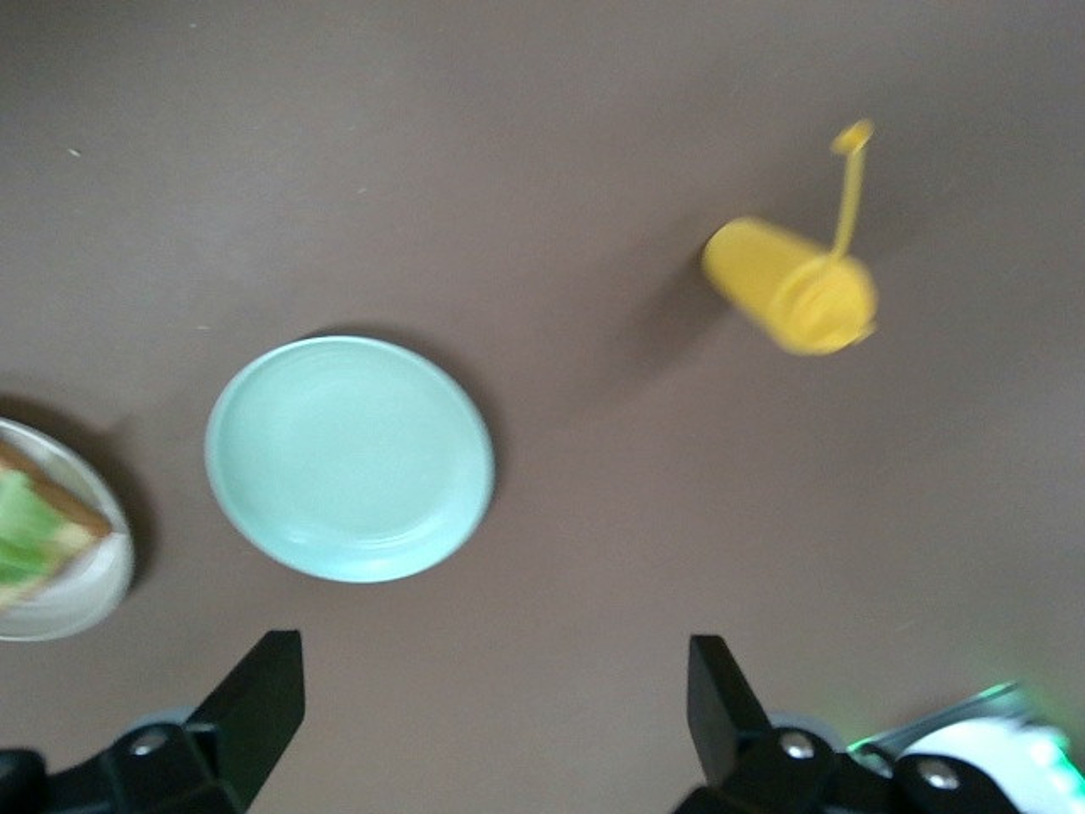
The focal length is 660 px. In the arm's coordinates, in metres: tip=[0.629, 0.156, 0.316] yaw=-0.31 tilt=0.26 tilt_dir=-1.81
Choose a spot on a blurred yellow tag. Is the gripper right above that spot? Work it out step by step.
Blurred yellow tag: at (790, 285)
Going straight down, the gripper lands at: (517, 327)
Offset right in the picture ≈ 0.138 m
Offset up in the picture ≈ 0.054 m
Picture right, in the arm's axes = (cos(yaw), sin(yaw)) = (cos(-0.31), sin(-0.31)) = (0.952, -0.305)
Picture up, in the arm's axes = (-sin(yaw), cos(yaw)) = (0.305, 0.952)
Move = offset right × picture right + offset up × picture up = 0.138 × (0.952, -0.305) + 0.054 × (0.305, 0.952) = (0.148, 0.009) m
New position = tip + move = (0.629, 0.156) + (0.148, 0.009) = (0.777, 0.165) m
Distance to move = √(0.148² + 0.009²) = 0.148 m
Lined up (within 0.02 m)? 0.148 ≥ 0.02, so no
